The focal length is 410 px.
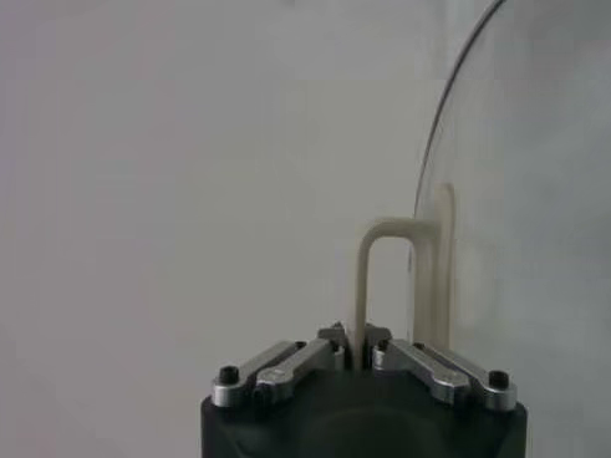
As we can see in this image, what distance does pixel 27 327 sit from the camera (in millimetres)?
648

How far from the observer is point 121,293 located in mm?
630

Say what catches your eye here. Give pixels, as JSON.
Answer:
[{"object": "handle", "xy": [363, 269]}, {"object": "glass", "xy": [584, 250]}]

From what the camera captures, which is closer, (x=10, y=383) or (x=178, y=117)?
(x=178, y=117)

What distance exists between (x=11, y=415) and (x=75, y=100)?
489 mm

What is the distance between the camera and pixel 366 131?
58.0 centimetres

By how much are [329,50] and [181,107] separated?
22.7 centimetres

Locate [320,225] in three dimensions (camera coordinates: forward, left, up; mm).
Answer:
(595, -23, 4)

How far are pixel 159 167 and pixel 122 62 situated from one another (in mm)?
158

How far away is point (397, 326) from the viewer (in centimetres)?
59.6

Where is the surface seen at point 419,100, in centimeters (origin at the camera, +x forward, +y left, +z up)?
(57.0, -16.3, 18.2)

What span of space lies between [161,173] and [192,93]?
12.3 cm

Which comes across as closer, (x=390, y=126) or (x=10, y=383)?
(x=390, y=126)

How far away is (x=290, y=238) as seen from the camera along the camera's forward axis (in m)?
0.600

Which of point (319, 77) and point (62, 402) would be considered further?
point (62, 402)

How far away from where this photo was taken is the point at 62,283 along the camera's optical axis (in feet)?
2.093

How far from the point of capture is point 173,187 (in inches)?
24.06

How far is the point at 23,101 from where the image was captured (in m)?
0.633
